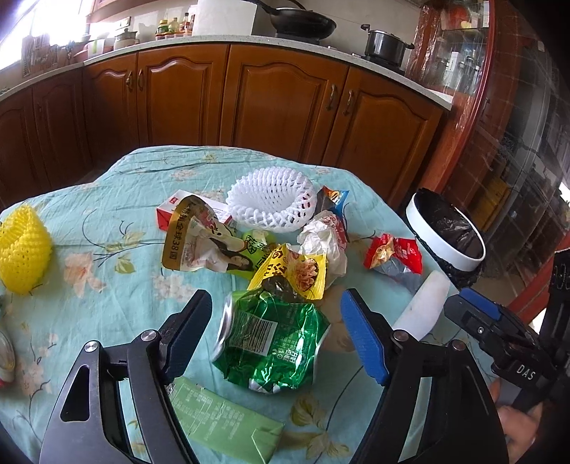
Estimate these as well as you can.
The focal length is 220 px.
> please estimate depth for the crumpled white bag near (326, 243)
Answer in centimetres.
18.9 centimetres
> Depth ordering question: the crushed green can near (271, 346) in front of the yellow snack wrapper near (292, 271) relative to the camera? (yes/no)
Yes
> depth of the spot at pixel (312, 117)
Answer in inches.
30.2 inches
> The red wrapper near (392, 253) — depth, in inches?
8.3 inches
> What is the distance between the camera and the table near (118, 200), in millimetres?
262 millimetres
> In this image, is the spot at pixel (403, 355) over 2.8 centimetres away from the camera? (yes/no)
Yes
